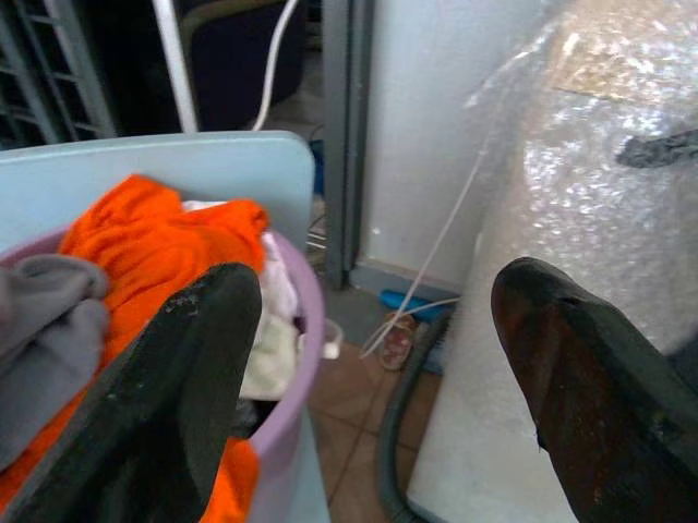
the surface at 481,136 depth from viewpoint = 300mm
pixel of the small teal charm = not in the image
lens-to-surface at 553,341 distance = 77mm
